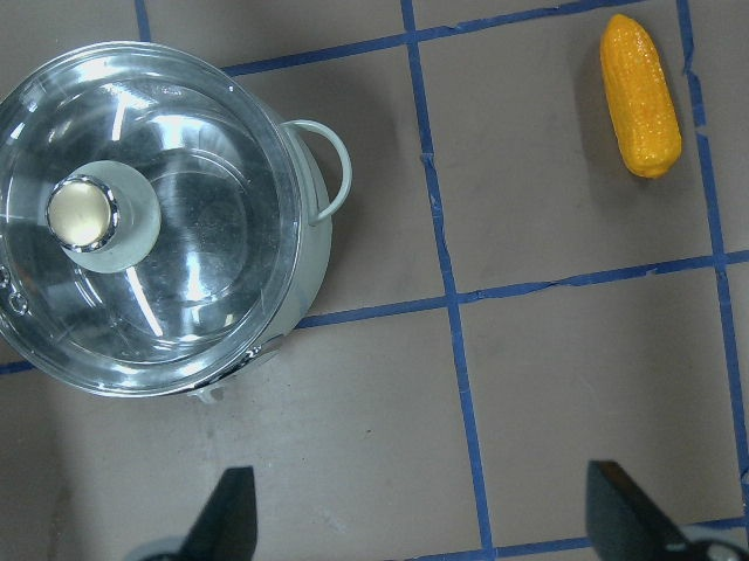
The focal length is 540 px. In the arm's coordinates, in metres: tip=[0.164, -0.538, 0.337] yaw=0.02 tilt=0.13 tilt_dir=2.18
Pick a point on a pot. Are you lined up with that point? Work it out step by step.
Pot: at (129, 260)
Spot straight below the gripper: (419, 349)
Offset right in the image ≈ -0.186 m
Offset up in the image ≈ 0.079 m
Image right, in the arm's axes = (cos(yaw), sin(yaw)) = (cos(0.02), sin(0.02)) = (1.000, 0.020)
Image up, in the arm's axes = (-sin(yaw), cos(yaw)) = (-0.020, 1.000)
Move = offset right × image right + offset up × image up = -0.186 × (1.000, 0.020) + 0.079 × (-0.020, 1.000) = (-0.188, 0.075) m
New position = tip + move = (0.164, -0.538) + (-0.188, 0.075) = (-0.024, -0.463) m
Distance to move = √((-0.188)² + 0.075²) = 0.202 m
Lined up (within 0.02 m)? 0.202 ≥ 0.02, so no
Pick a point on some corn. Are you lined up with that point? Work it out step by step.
Corn: at (640, 105)
Spot straight below the gripper: (419, 349)
Offset right in the image ≈ 0.182 m
Offset up in the image ≈ 0.200 m
Image right, in the arm's axes = (cos(yaw), sin(yaw)) = (cos(0.02), sin(0.02)) = (1.000, 0.020)
Image up, in the arm's axes = (-sin(yaw), cos(yaw)) = (-0.020, 1.000)
Move = offset right × image right + offset up × image up = 0.182 × (1.000, 0.020) + 0.200 × (-0.020, 1.000) = (0.178, 0.204) m
New position = tip + move = (0.164, -0.538) + (0.178, 0.204) = (0.342, -0.334) m
Distance to move = √(0.178² + 0.204²) = 0.271 m
Lined up (within 0.02 m)? 0.271 ≥ 0.02, so no
